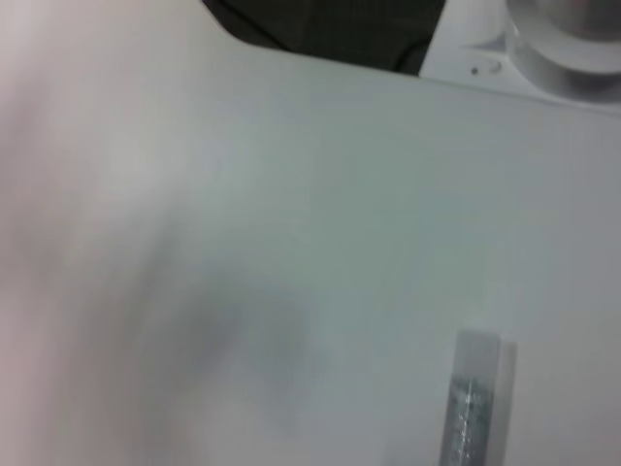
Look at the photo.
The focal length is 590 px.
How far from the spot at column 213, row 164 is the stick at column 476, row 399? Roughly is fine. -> 16 cm
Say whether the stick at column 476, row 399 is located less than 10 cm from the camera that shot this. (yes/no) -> no
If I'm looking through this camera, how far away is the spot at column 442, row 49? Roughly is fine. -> 74 cm
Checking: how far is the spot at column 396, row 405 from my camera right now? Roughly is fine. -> 23 cm
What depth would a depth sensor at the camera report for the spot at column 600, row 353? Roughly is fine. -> 21 cm
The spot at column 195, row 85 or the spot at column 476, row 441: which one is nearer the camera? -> the spot at column 476, row 441
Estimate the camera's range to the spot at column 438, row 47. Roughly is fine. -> 74 cm
